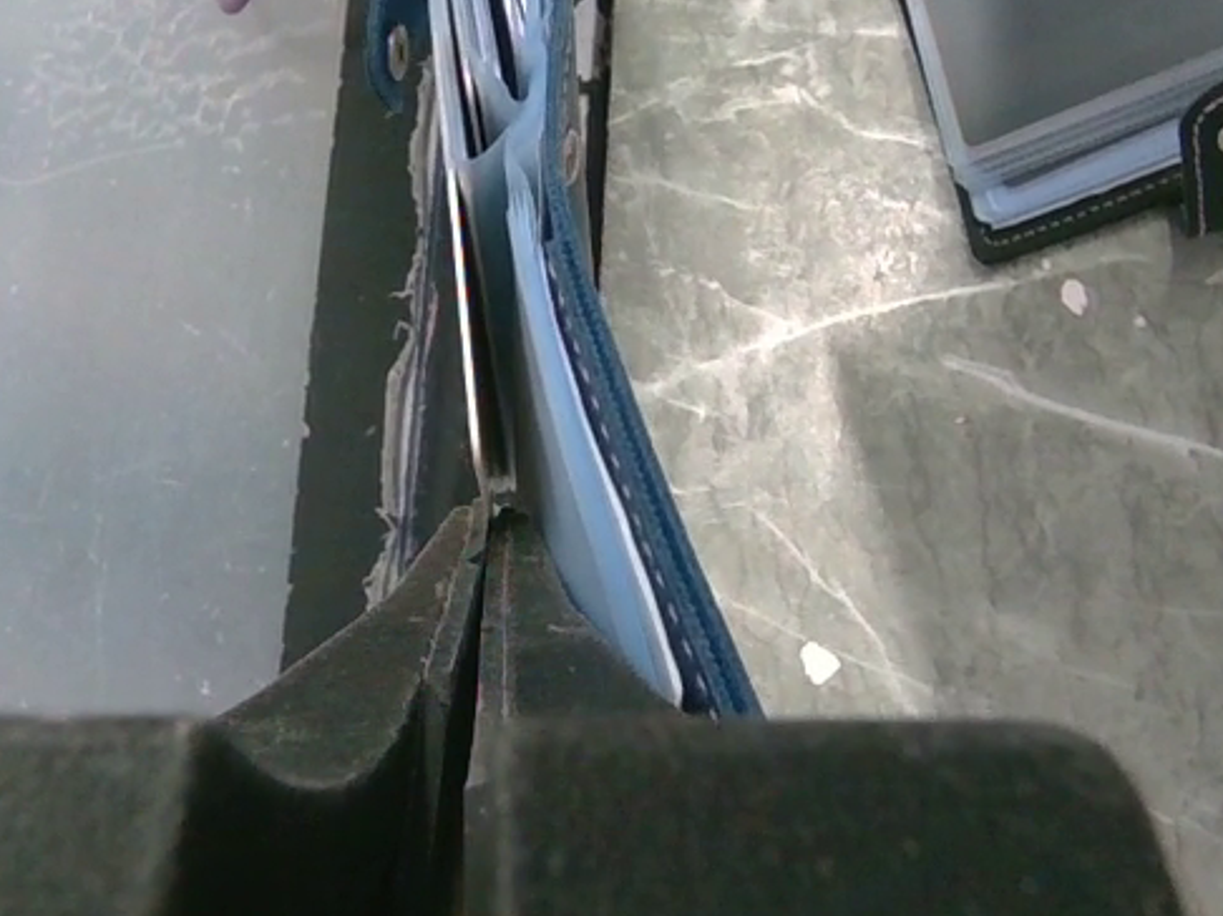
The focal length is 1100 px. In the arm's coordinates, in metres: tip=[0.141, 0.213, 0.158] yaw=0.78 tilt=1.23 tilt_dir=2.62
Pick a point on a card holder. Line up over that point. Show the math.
Card holder: at (1219, 167)
Going straight down, the gripper lands at: (882, 611)
Offset right in the picture ≈ 0.086 m
Offset up in the picture ≈ 0.078 m
Picture right, in the arm's axes = (cos(yaw), sin(yaw)) = (cos(0.78), sin(0.78)) = (0.711, 0.703)
Picture up, in the arm's axes = (-sin(yaw), cos(yaw)) = (-0.703, 0.711)
Move = offset right × picture right + offset up × picture up = 0.086 × (0.711, 0.703) + 0.078 × (-0.703, 0.711) = (0.006, 0.116) m
Goal = tip + move = (0.141, 0.213) + (0.006, 0.116) = (0.147, 0.329) m
Length of the move = √(0.006² + 0.116²) = 0.116 m
Lined up before moving (within 0.02 m)? 0.116 ≥ 0.02, so no
